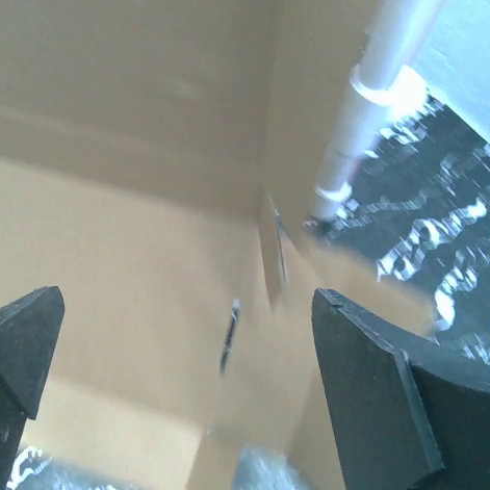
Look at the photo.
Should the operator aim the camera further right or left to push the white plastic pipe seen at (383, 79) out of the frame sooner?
left
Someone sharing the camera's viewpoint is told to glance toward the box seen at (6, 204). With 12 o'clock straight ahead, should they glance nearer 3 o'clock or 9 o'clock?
9 o'clock
